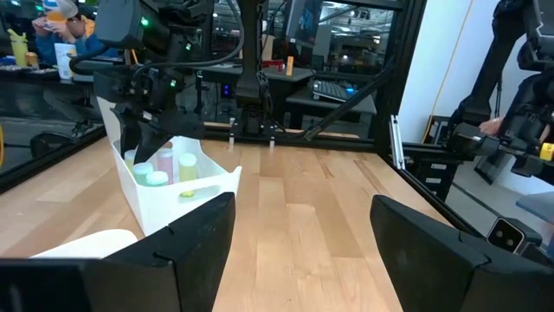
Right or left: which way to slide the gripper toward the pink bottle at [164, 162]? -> Left
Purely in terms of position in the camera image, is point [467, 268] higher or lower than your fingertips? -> Lower
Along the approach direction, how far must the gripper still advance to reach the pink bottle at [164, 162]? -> 33.4 centimeters
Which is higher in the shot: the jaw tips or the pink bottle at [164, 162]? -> The pink bottle at [164, 162]
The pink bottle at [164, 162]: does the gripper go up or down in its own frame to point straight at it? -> Down
